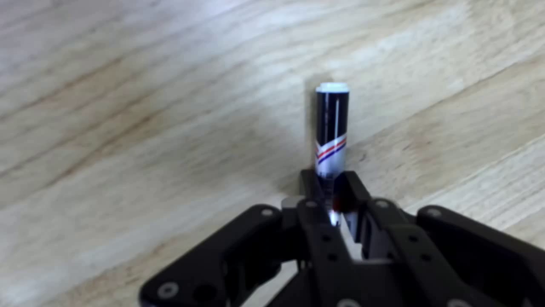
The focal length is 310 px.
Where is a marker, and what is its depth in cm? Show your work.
Location: (332, 91)
Opposite edges: (315, 153), (345, 154)
Span in the image = sqrt((345 - 315)^2 + (154 - 153)^2) = 30 px
Actual span ≈ 1.5 cm
Distance = focal length * actual span / span in the image = 310 * 1.5 / 30 = 15.5 cm
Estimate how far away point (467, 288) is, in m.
0.076
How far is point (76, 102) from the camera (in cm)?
14.2
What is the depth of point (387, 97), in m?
0.171
